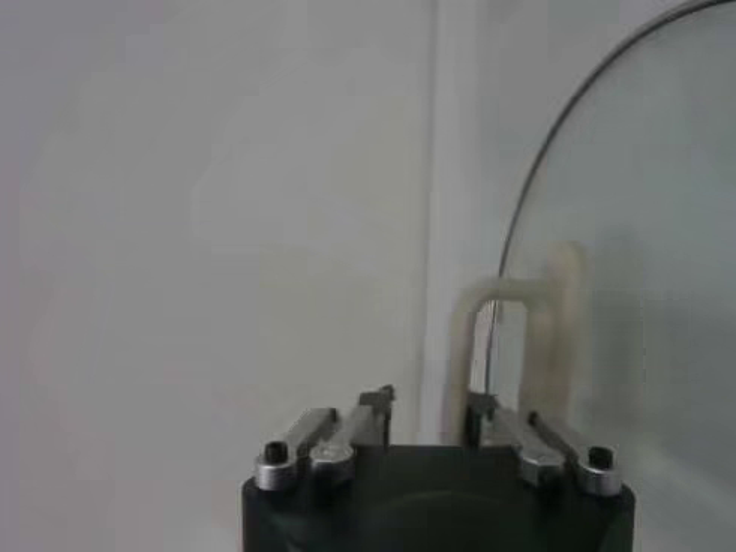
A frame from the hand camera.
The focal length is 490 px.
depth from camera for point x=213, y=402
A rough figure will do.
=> 57 cm.
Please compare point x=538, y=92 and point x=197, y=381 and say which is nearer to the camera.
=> Point x=538, y=92.
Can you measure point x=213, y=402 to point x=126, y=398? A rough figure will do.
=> 9 cm.
